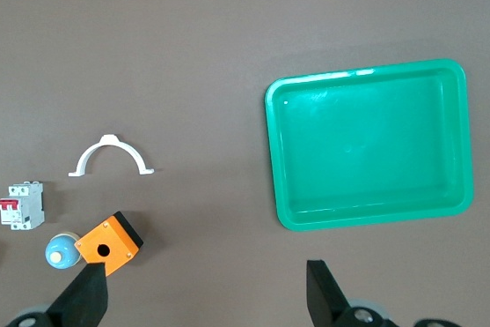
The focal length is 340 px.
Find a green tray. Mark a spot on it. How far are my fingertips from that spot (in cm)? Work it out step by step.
Where the fingertips would meet: pixel (206, 267), depth ≈ 16.4 cm
Green tray: pixel (464, 133), depth ≈ 56.0 cm
Ahead = object depth − fingertip depth = 56.0 − 16.4 = 39.6 cm
Right of the fingertips ≈ 40.3 cm
Down from the fingertips ≈ -7.6 cm
Distance = √(ahead² + right² + down²) = √(39.6² + 40.3² + (-7.6)²) = 57.0 cm
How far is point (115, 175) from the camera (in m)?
0.62
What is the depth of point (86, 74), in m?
0.61
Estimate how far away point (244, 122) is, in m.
0.60
